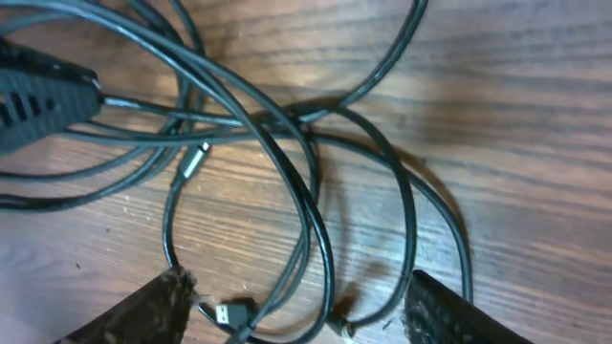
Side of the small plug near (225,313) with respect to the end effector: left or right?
left
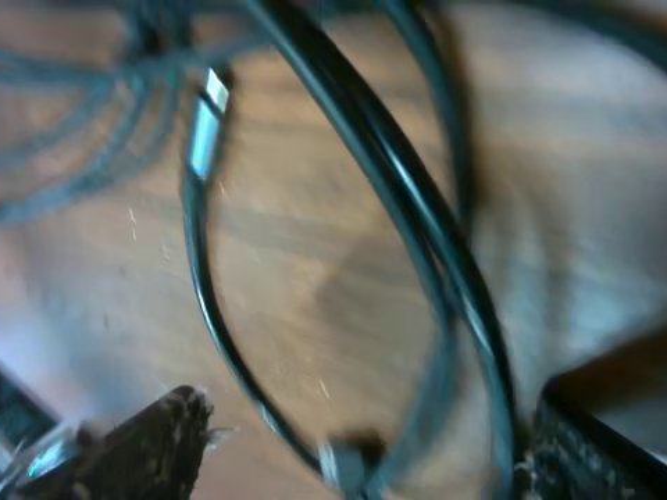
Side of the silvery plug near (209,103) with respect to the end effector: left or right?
left
